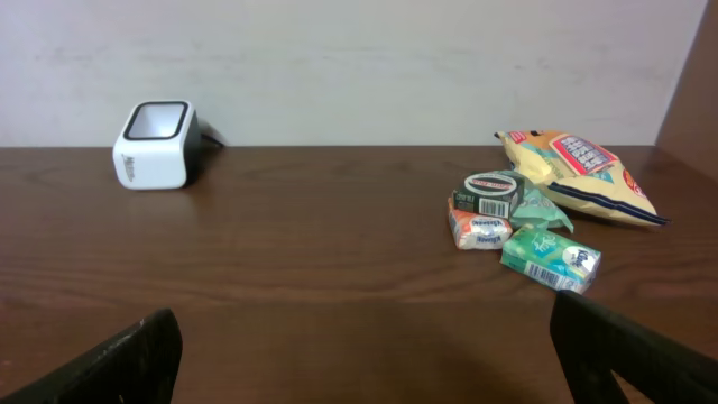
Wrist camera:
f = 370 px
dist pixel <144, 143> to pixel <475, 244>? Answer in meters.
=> 0.421 meters.
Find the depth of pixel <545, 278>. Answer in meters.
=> 0.332 meters.
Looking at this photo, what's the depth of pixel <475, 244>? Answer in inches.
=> 14.9 inches.
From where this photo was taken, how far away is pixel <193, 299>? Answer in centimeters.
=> 32.2 centimeters.
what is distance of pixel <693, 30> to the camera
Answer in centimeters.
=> 55.7 centimeters.
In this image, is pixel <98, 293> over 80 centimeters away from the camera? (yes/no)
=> No.
